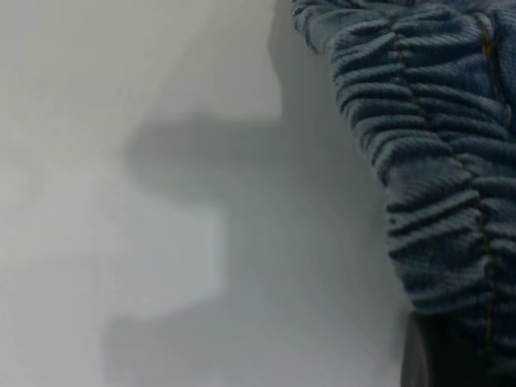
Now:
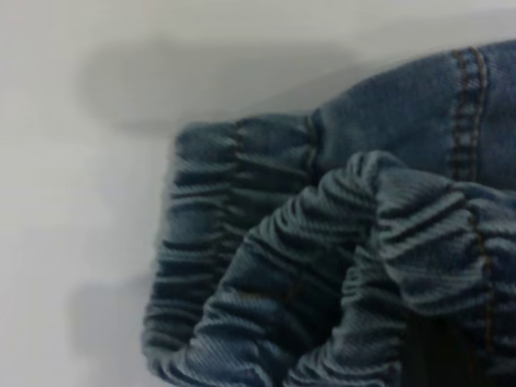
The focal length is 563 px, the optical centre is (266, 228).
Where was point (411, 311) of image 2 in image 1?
moved
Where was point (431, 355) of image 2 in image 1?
on the gripper
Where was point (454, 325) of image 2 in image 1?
on the gripper
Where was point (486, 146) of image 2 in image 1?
out of view
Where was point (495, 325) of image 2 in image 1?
on the gripper
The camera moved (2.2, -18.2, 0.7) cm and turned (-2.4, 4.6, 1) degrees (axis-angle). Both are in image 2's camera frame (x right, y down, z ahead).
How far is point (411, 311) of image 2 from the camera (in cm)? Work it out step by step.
Match in image 1: it moved, so can't triangulate
Depth by eye ≈ 12.9 cm
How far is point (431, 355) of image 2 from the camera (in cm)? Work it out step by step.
Match in image 1: it moves with the camera, so can't triangulate
Depth by eye ≈ 10.6 cm
